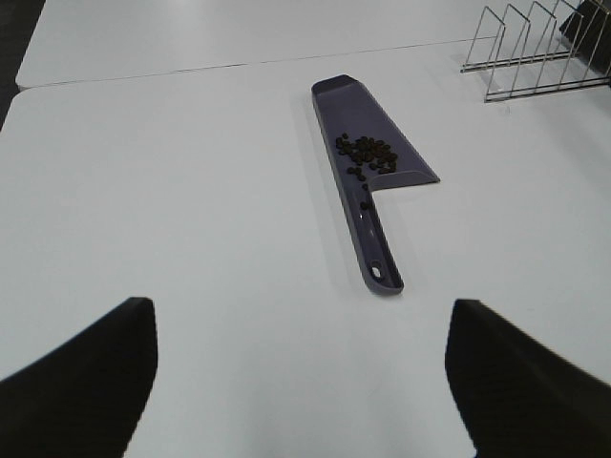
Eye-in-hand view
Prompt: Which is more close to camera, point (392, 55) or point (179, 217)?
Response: point (179, 217)

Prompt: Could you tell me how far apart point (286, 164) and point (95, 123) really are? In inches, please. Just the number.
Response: 9.6

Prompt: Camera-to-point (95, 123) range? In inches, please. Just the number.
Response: 22.5

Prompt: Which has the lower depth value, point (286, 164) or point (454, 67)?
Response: point (286, 164)

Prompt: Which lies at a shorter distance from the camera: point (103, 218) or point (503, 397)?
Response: point (503, 397)

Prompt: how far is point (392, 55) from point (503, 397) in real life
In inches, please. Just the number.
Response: 24.6

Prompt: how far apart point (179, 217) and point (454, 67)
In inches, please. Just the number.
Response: 16.5

